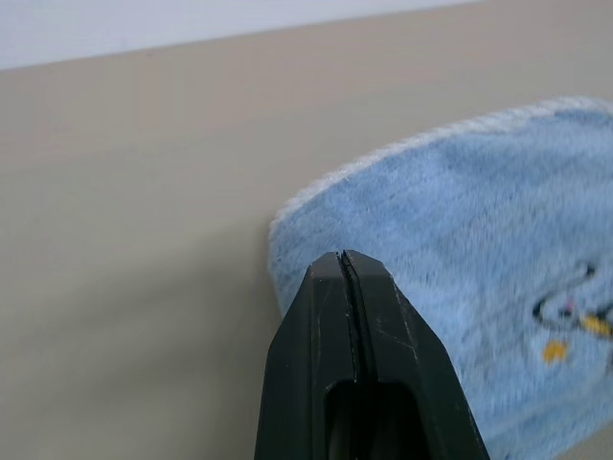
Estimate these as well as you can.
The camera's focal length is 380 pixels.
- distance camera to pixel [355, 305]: 7.1 cm
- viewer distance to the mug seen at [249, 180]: mug not visible
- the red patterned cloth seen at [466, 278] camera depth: not in this picture
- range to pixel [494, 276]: 12.3 cm
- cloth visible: 1
